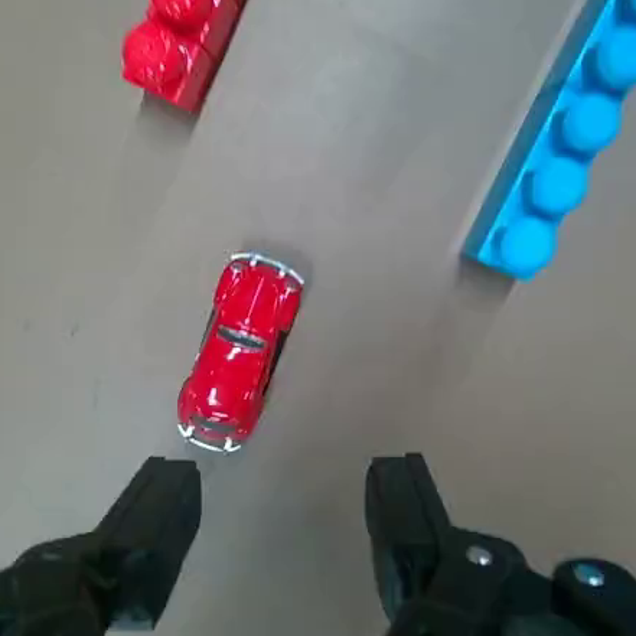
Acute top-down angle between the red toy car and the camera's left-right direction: 70°
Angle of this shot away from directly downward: 11°
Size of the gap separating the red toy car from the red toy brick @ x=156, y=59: 0.079 m
